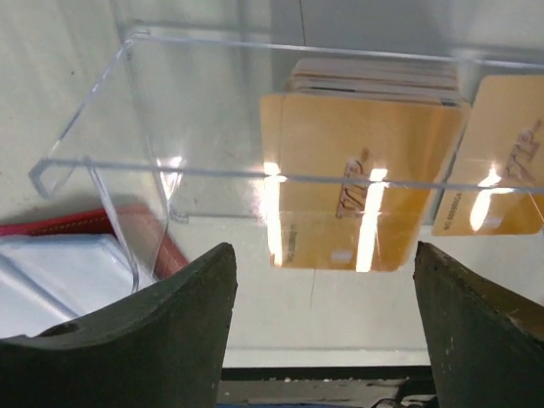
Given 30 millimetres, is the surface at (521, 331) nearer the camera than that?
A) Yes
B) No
B

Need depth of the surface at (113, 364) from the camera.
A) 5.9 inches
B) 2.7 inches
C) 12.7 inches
B

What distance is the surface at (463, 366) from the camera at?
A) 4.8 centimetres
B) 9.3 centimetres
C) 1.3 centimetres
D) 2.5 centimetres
B

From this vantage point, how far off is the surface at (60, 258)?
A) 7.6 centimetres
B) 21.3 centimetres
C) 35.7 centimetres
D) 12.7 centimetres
B

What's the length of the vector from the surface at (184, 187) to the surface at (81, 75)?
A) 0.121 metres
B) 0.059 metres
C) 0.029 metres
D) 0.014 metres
B

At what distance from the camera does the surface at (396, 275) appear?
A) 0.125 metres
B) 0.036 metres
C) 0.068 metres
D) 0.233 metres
D

